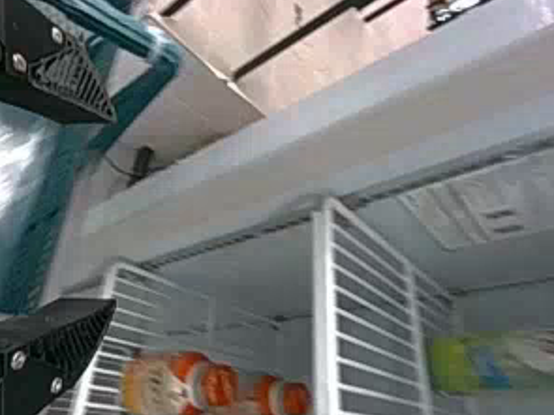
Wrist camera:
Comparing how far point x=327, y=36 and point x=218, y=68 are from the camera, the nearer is point x=218, y=68.
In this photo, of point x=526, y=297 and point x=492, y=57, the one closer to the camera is point x=492, y=57.
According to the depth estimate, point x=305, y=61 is 1.711 metres from the camera.
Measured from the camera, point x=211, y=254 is 0.460 metres away.
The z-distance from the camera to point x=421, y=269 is 0.478 metres.
